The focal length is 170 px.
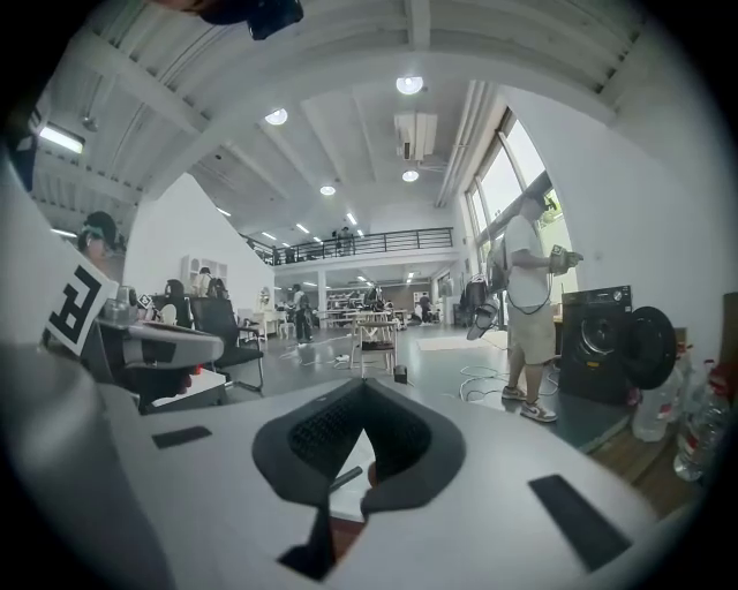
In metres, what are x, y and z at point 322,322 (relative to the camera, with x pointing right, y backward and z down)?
(-1.705, -6.352, 1.068)

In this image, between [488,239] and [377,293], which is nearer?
[377,293]

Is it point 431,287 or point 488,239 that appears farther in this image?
point 431,287

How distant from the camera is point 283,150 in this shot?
4.017 m

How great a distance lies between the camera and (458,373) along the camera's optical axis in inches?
68.88

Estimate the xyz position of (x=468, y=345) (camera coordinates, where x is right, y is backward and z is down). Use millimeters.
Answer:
(1789, -2785, 918)

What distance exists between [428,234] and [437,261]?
103.6 centimetres

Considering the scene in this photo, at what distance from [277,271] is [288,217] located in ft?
8.156

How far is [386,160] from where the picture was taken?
15.571 ft

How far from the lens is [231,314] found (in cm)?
173.8

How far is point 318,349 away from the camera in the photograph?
10.818 feet

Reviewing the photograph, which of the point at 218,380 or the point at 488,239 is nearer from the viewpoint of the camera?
the point at 218,380

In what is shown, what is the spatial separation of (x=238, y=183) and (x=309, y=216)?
124.26 inches

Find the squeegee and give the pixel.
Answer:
(346, 476)

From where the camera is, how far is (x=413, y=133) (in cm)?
331.2

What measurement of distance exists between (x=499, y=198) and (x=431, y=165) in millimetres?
2447

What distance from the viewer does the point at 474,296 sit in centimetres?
400.7

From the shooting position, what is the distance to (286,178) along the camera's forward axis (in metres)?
5.198
